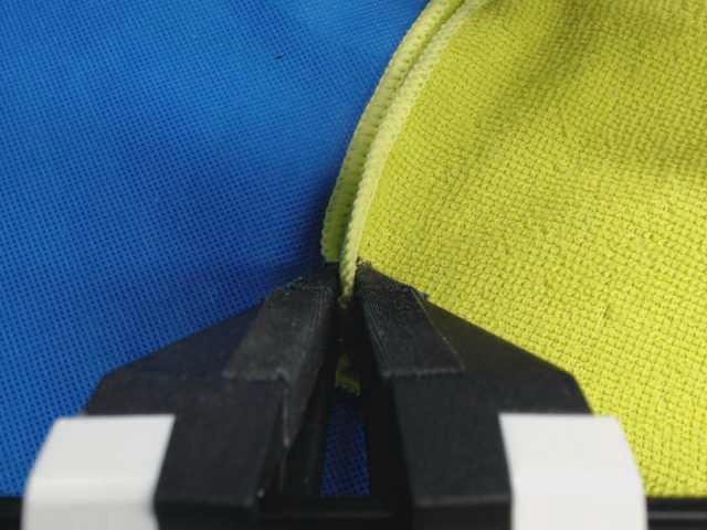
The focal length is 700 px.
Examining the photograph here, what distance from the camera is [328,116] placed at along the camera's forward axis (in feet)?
0.498

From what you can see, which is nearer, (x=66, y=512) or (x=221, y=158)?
(x=66, y=512)

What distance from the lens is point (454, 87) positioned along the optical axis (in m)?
0.166

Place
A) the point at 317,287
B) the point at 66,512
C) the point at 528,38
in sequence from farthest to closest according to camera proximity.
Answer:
the point at 528,38
the point at 317,287
the point at 66,512

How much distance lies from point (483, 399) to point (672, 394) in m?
0.093

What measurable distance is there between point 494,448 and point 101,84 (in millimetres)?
125

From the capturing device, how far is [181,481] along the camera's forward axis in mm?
64

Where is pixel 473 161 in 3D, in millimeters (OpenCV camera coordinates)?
(31, -23, 163)

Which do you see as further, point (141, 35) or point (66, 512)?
point (141, 35)

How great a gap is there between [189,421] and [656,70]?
14.1 centimetres

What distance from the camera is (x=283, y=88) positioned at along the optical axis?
154 millimetres

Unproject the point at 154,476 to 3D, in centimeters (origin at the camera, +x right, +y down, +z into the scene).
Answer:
(-1.7, 2.0, 6.4)

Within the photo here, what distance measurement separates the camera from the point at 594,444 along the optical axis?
6.8 cm

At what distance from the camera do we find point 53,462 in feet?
0.217

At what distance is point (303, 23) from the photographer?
160mm

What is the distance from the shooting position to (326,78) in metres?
0.155

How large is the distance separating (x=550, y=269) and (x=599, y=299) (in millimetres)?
12

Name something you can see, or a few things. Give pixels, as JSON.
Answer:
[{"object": "paler hem", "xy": [356, 209]}]
